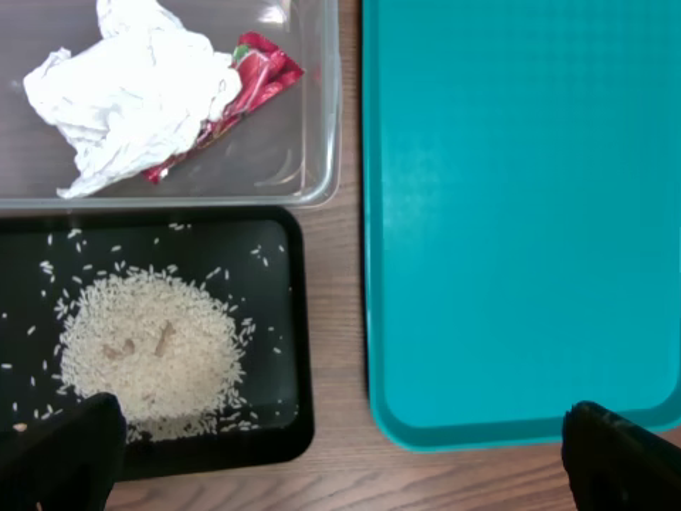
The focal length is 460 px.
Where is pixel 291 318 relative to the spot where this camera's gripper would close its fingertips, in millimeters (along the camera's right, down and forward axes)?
(-39, 16, 270)

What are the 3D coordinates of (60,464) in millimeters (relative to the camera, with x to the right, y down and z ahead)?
(-46, 34, 75)

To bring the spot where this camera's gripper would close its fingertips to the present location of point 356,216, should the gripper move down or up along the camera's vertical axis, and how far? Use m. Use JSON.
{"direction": "up", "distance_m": 0.065}

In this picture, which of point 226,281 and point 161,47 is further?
point 226,281

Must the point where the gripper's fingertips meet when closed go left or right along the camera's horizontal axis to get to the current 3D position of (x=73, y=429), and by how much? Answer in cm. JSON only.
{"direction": "left", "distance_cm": 4.6}

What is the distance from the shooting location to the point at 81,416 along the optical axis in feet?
0.266

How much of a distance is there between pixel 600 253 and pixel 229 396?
1.094 feet

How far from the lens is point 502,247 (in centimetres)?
38.3

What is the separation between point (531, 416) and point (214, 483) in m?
0.270

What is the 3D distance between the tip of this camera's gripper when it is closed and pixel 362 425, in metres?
0.304

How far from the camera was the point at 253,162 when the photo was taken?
1.167 ft

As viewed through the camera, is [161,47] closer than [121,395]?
Yes

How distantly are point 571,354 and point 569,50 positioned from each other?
25.7cm

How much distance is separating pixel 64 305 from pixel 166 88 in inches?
7.03

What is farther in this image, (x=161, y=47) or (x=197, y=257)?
(x=197, y=257)

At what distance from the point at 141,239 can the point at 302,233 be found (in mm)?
122

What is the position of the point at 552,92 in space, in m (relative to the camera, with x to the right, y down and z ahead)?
(0.177, -0.135, 0.380)

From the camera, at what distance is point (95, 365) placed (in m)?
0.348

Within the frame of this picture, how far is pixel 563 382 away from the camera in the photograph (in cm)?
39.6

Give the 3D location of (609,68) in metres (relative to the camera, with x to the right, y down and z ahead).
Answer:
(0.228, -0.158, 0.385)

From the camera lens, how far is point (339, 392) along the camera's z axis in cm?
37.6

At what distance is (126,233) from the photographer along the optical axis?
34.7cm

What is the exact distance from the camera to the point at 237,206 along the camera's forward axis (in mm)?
333

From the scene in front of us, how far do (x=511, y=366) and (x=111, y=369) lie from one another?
1.057 feet

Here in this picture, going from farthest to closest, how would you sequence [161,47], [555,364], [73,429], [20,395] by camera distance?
[555,364] → [20,395] → [161,47] → [73,429]

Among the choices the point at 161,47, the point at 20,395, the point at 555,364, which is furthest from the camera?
the point at 555,364

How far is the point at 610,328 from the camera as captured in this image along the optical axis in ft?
1.306
